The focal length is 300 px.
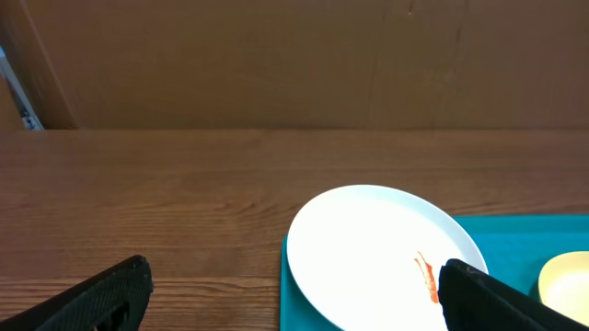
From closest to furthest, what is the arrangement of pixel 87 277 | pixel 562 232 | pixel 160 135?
pixel 87 277 < pixel 562 232 < pixel 160 135

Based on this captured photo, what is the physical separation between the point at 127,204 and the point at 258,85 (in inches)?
12.34

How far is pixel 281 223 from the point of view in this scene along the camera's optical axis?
36.5 centimetres

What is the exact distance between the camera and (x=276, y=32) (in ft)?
1.71

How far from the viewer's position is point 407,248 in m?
0.32

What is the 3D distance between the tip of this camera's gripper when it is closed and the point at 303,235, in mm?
215

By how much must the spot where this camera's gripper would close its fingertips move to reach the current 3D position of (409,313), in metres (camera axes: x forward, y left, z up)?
(0.163, -0.099, -0.094)

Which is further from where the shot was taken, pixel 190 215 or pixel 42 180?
pixel 42 180

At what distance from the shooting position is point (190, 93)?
588 mm

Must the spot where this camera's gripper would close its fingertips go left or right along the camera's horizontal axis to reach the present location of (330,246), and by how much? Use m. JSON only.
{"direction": "right", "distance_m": 0.038}

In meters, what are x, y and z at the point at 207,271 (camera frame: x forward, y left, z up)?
(0.301, 0.090, -0.106)

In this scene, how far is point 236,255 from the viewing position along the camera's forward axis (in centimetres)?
31.9

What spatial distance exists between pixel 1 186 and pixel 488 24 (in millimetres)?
815

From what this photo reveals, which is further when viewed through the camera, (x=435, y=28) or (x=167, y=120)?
(x=167, y=120)

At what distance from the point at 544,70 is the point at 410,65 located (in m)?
0.26

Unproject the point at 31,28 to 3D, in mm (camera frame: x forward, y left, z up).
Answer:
(528, 472, 246)

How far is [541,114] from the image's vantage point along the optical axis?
0.62m

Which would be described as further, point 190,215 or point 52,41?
point 52,41

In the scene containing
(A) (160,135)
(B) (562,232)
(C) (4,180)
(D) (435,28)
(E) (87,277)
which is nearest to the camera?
(E) (87,277)

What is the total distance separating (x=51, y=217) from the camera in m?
0.37

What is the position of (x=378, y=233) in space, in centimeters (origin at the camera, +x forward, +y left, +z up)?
(33.3, -9.2, -7.5)

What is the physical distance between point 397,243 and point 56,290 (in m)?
0.34

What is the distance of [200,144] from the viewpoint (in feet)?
1.79

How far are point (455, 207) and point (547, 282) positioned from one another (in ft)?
0.45

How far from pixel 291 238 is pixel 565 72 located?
2.118ft

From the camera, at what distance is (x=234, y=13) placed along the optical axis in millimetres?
507

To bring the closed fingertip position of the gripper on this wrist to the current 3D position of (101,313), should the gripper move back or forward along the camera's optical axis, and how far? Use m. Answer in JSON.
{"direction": "back", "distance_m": 0.023}
